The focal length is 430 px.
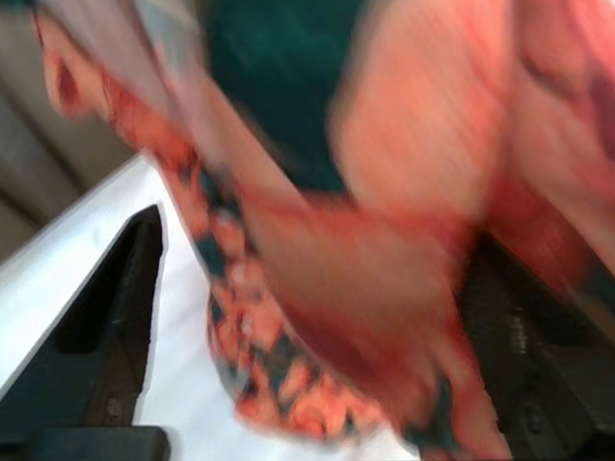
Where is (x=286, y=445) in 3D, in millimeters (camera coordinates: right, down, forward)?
(-31, 303, 604)

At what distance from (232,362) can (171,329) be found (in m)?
0.135

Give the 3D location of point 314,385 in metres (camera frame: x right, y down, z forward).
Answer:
(0.007, 0.205, 0.572)

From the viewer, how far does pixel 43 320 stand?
2.156 feet

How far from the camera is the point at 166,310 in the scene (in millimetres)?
672

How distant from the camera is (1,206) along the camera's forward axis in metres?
1.231

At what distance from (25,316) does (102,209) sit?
0.718 ft

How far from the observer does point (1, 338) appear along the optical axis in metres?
0.652

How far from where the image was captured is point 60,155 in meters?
1.218

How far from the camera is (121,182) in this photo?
76.5 cm

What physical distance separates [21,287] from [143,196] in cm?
25.5

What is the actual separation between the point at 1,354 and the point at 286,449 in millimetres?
476

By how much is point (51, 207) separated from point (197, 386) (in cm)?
98.2

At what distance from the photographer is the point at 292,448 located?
60.3 centimetres

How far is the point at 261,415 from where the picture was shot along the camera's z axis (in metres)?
0.586

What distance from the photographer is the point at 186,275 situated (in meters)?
0.698

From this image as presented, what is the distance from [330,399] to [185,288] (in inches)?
11.25

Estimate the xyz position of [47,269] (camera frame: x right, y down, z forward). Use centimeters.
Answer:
(-44.7, 6.7, 69.9)
